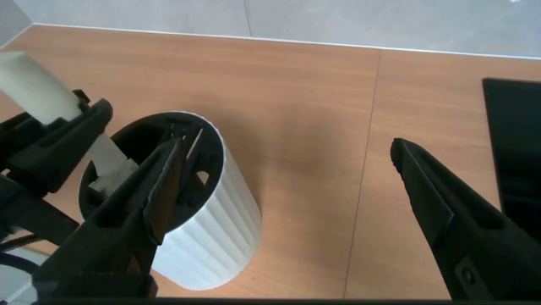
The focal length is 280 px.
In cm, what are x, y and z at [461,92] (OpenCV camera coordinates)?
(35.5, -10.9, 50.0)

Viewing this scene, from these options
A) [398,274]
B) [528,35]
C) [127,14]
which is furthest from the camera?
[127,14]

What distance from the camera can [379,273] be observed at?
383mm

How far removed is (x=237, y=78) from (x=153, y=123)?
351 mm

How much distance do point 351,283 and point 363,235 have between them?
0.237 feet

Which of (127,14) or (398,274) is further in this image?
(127,14)

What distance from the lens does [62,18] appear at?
843 mm

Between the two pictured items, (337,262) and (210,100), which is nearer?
(337,262)

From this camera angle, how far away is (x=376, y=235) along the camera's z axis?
413mm

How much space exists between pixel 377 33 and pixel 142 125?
0.509 meters

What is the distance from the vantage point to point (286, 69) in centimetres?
59.7

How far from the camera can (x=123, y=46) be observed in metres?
0.767

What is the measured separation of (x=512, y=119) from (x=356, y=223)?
1.073 ft

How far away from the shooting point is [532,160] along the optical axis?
1.421 ft

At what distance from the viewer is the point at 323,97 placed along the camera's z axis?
0.548 meters

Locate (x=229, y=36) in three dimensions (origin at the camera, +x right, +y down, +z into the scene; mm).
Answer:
(-98, -294, 703)

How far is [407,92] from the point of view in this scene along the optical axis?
20.41 inches

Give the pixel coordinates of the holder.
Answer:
(199,229)
